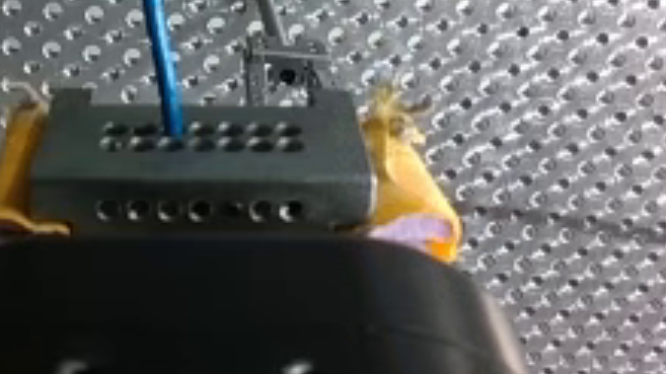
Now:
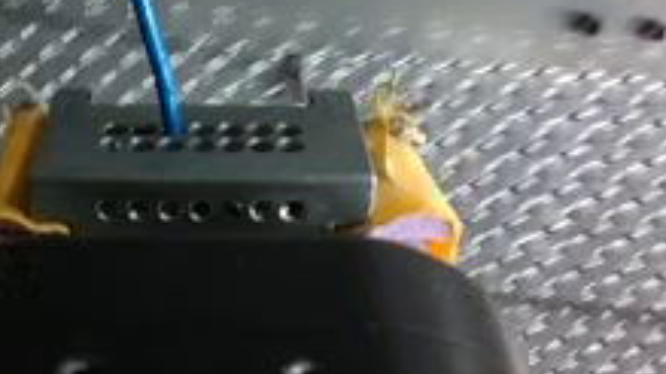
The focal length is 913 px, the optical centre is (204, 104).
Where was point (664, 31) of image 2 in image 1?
out of view
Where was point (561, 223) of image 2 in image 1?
[509, 135]
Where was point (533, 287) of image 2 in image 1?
[483, 196]
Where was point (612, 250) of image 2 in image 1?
[557, 161]
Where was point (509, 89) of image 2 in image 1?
[463, 5]
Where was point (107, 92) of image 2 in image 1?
[73, 8]
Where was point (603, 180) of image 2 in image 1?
[551, 94]
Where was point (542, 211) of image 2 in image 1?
[492, 124]
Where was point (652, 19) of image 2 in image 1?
out of view
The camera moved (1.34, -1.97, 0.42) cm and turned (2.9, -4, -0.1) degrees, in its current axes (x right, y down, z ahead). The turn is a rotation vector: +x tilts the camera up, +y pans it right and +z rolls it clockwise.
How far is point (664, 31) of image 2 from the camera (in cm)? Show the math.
In image 1: out of view, so can't triangulate
Depth by eye ≈ 43.8 cm
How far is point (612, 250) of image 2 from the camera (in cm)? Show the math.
In image 1: (557, 161)
Lens distortion: small
Without the rotation = (557, 161) rotated by (-2.9, 4, 0.1) degrees = (634, 211)
Shift in y = 211 − 250 = -39 px
Pixels from centre = 211 − 104 = 107 px
Depth = (focal length × move down − pixels from centre × move ahead) / shift = (913 × (-1.97) − 107 × 0.42) / (-39) = (-1798.61 − 44.94) / (-39) = -1843.55 / (-39) = 47.3 cm
